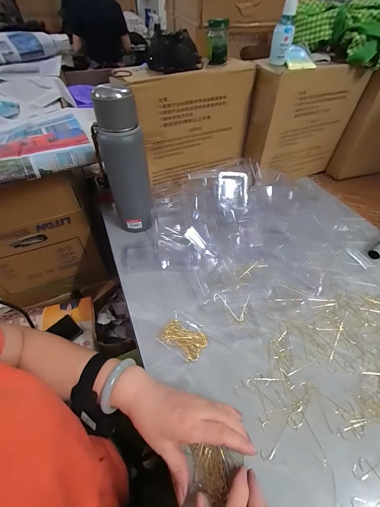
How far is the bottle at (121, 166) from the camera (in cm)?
48.5
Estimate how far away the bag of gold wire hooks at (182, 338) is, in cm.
38.5
